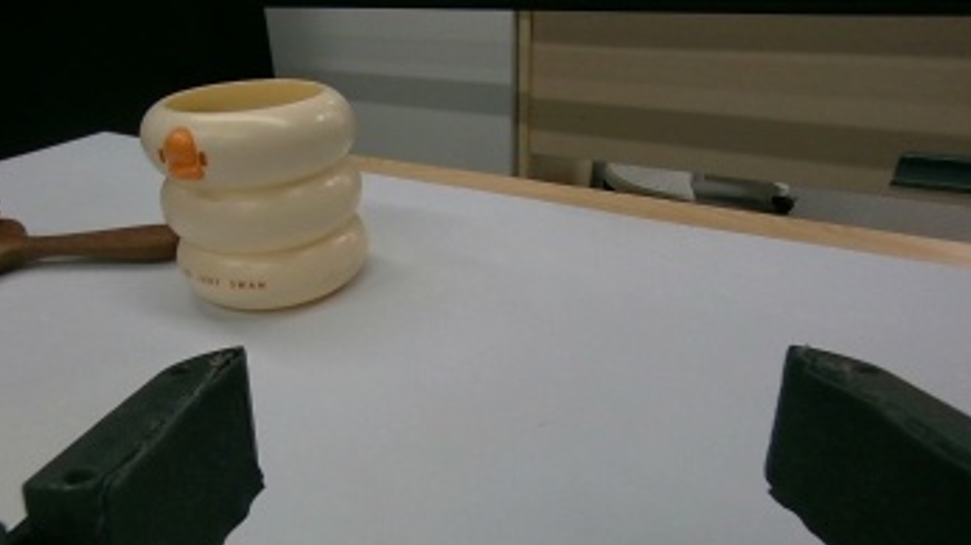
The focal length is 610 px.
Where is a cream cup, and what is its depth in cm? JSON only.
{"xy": [251, 133], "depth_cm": 27.0}
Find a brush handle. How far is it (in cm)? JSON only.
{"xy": [130, 245], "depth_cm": 36.4}
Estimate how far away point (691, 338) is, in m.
0.287
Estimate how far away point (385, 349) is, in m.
0.286
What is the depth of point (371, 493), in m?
0.212
